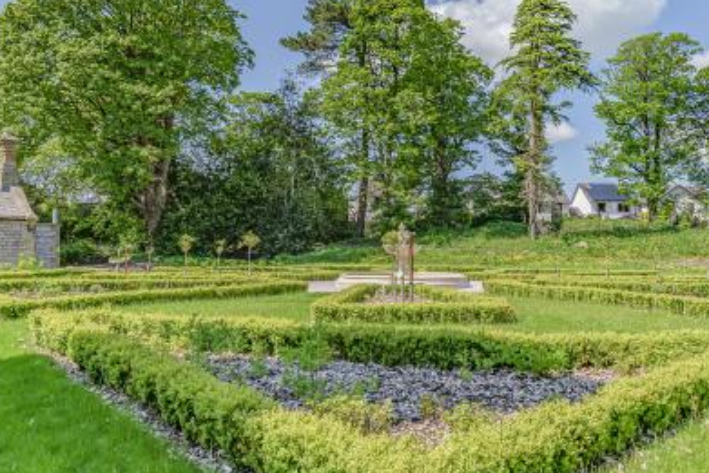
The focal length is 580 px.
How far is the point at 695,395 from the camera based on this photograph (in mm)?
5086

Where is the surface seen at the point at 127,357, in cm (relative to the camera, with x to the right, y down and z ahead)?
(-242, 132, 657)

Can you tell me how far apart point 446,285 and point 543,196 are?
20.1m

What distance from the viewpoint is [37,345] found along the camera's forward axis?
9.22 metres

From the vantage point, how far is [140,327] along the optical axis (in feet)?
29.4

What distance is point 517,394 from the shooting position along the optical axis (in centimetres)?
597

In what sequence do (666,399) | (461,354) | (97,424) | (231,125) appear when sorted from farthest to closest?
(231,125), (461,354), (97,424), (666,399)

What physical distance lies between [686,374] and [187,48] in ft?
82.1

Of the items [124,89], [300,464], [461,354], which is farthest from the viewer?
[124,89]

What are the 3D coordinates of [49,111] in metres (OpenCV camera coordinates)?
(-12.33, -5.13, 25.12)

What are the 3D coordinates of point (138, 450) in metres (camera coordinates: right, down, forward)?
(-1.78, 1.79, 5.05)

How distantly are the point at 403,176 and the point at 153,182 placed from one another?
12031mm

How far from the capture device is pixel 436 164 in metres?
33.5

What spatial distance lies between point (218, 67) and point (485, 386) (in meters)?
24.6

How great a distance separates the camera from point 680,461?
4.10m

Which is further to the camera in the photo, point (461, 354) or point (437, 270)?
point (437, 270)

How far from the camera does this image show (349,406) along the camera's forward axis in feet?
16.4

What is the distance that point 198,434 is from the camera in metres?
5.06

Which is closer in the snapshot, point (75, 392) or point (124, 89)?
point (75, 392)

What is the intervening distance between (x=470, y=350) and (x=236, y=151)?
2541 cm

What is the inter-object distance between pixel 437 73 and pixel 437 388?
28.1 m

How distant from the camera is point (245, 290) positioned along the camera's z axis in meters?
14.9

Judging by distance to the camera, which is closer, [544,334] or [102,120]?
[544,334]
